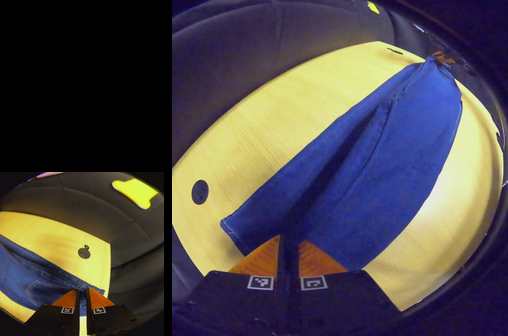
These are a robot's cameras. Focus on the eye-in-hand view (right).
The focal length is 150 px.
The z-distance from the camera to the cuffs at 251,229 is 18 cm.
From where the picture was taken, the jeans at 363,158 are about 22 cm away.
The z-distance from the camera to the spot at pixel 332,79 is 29 cm.
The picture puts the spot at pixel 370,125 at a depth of 24 cm.
